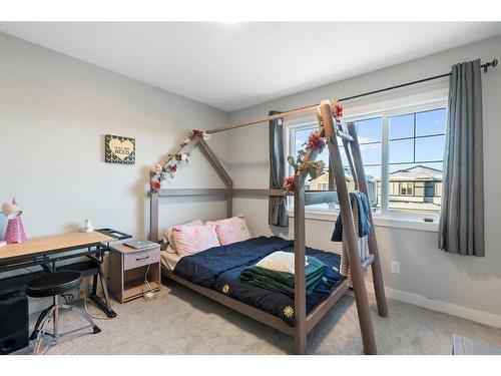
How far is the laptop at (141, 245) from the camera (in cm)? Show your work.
Edges: (123, 244), (159, 244)
Real size ≈ 39.0 cm
Apparent size = 159 - 123 = 36 px
Focal length ≈ 230 px
Distance from the camera = focal length × real size / apparent size = 230 × 39.0 / 36 = 249.2 cm
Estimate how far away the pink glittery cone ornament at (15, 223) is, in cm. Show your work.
Edges: (12, 198), (17, 243)
Real size ≈ 36.9 cm
Apparent size = √((17 - 12)² + (243 - 198)²) = 45 px
Distance from the camera = focal length × real size / apparent size = 230 × 36.9 / 45 = 188.6 cm
